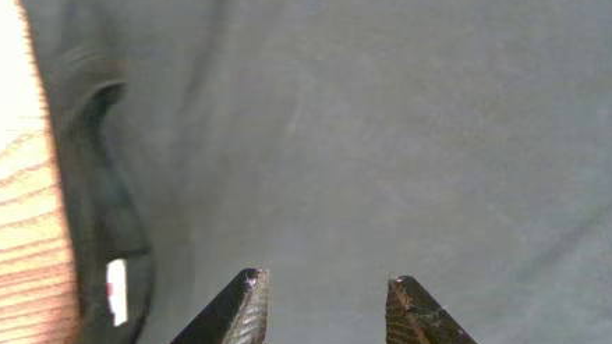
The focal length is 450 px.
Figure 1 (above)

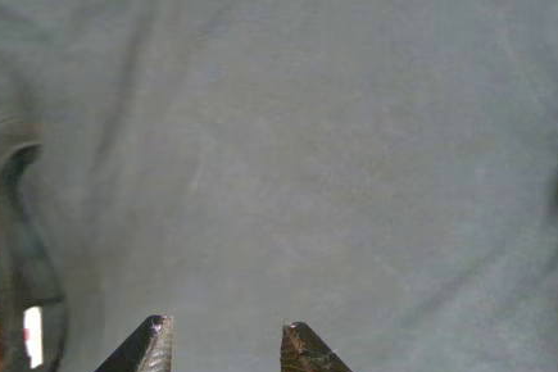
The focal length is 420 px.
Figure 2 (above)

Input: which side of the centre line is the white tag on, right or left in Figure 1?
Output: left
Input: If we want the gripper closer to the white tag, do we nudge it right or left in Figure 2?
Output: left
